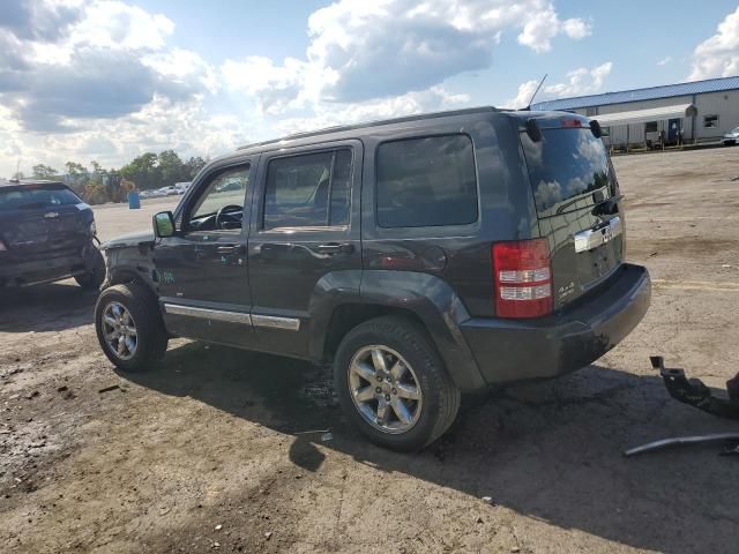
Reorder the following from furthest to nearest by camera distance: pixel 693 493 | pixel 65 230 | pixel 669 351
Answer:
pixel 65 230, pixel 669 351, pixel 693 493

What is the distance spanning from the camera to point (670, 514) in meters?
2.61

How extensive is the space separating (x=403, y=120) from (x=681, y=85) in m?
58.8

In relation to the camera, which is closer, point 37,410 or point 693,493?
point 693,493

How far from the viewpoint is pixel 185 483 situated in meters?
3.25

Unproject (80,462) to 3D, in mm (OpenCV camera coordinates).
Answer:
(-1904, 1220, 3609)

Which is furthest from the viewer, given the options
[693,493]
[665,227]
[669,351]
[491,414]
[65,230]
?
[665,227]

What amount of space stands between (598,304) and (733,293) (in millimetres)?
3555

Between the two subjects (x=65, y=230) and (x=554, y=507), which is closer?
(x=554, y=507)

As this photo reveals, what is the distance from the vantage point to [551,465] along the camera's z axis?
122 inches

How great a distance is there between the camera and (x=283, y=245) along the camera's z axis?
3.70 metres

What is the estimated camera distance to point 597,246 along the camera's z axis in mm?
3330

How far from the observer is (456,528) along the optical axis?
8.73 feet

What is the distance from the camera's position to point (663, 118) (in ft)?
143

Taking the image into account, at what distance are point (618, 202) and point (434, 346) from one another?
70.0 inches

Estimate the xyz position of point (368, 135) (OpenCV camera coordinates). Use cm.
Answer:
(0, -87, 338)

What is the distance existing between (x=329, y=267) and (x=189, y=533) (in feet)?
5.45

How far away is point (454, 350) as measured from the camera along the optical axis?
300 cm

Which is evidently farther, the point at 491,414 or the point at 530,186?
the point at 491,414

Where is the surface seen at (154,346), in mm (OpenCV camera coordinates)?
(-1920, 623, 4891)

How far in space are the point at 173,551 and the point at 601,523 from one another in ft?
6.77

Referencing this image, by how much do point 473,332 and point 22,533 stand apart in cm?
263

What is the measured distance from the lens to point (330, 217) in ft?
11.5
